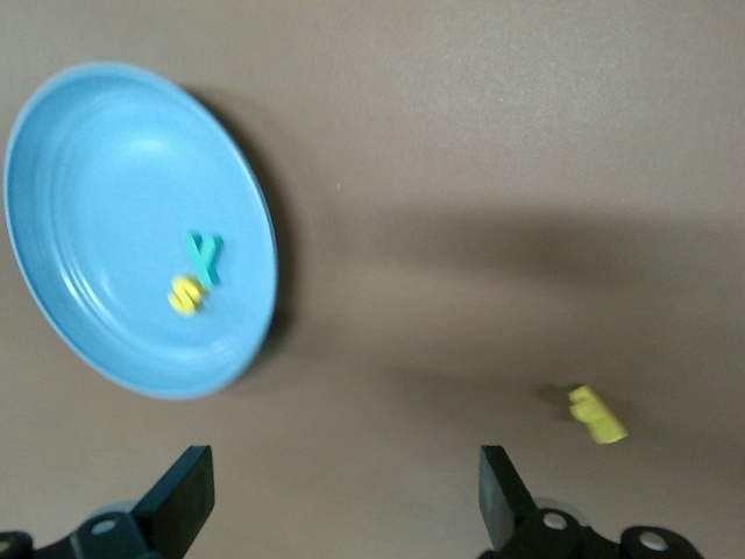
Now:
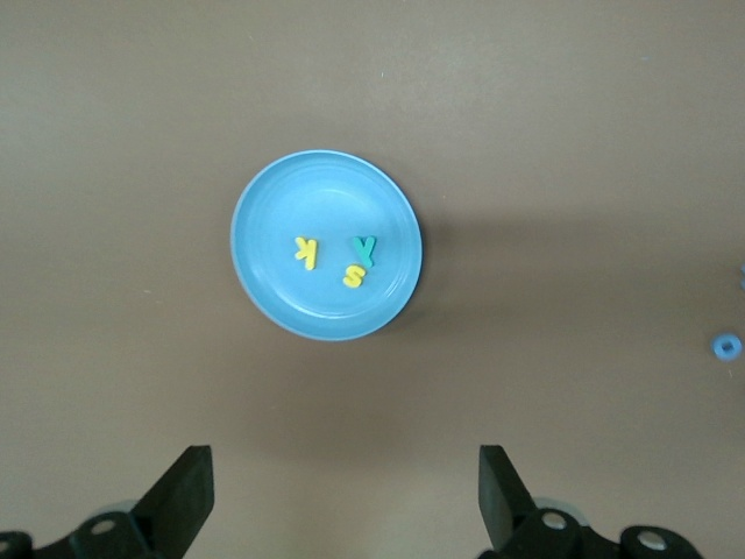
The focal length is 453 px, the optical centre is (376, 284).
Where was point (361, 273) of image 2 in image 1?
[193, 293]
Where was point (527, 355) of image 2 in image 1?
[456, 483]
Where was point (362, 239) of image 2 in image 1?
[196, 238]
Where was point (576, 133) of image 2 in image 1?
[601, 90]
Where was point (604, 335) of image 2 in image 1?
[598, 485]
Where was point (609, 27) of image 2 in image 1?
out of view
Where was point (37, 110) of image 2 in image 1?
out of view
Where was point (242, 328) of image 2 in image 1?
[47, 341]
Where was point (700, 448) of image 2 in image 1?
out of view
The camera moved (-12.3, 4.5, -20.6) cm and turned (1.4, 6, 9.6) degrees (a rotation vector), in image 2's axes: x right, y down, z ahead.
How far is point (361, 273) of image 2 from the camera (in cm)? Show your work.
In image 1: (193, 293)
Lens distortion: small
With the camera's turn undone = (193, 293) rotated by (-1.4, -6, -9.6) degrees = (140, 341)
Disparity in x = 140 - 361 = -221 px
Pixels from centre = 140 - 376 = -236 px
Depth = (focal length * move right - pixels from centre * move ahead) / disparity = (453 * (-12.3) - (-236) * (-20.6)) / (-221) = (-5571.9 - 4861.6) / (-221) = -10433.5 / (-221) = 47.2 cm
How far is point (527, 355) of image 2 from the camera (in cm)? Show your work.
In image 1: (456, 483)
Lens distortion: small
With the camera's turn undone = (456, 483) rotated by (-1.4, -6, -9.6) degrees = (441, 481)
Disparity in y = 481 - 355 = 126 px
Pixels from centre = 481 - 284 = 197 px
Depth = (focal length * move down - pixels from centre * move ahead) / disparity = (453 * 4.5 - 197 * (-20.6)) / 126 = (2038.5 - (-4058.2)) / 126 = 6096.7 / 126 = 48.4 cm
